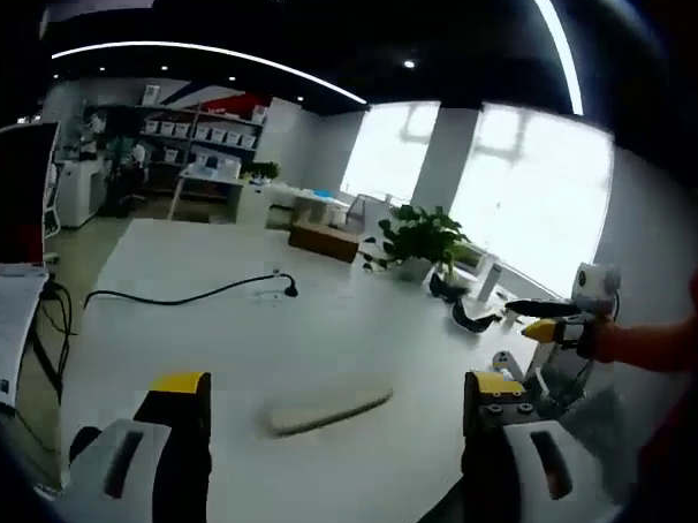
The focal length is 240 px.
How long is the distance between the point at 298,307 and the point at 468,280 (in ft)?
2.975

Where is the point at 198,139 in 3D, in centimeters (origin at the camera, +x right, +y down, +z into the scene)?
(-331.2, -269.6, 413.1)

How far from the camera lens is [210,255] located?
2.279 feet

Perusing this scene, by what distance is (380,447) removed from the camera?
0.287 metres

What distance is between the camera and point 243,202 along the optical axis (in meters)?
2.778

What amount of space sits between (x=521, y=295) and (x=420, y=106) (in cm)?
311.3

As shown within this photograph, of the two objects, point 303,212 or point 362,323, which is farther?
point 303,212

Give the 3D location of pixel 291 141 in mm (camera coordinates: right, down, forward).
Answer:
(-1374, -2913, 5268)

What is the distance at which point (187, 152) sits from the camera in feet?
13.438

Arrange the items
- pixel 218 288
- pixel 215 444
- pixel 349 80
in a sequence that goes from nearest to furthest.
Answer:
pixel 215 444, pixel 218 288, pixel 349 80

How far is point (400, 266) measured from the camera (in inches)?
43.13

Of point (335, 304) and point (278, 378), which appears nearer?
point (278, 378)

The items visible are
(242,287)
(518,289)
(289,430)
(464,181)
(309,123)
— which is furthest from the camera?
(309,123)

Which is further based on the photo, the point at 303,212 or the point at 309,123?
the point at 309,123

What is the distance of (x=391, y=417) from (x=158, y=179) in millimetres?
5948

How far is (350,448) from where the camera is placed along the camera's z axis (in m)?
0.276

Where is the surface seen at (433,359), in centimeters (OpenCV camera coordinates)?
(21.5, 24.9, 55.5)

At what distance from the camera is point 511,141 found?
6.726ft

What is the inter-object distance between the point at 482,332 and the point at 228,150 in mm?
5712

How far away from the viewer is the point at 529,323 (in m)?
1.078

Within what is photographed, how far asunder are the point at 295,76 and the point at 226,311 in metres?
5.536

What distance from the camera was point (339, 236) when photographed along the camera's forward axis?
104.2 cm

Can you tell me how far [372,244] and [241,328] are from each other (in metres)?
0.749
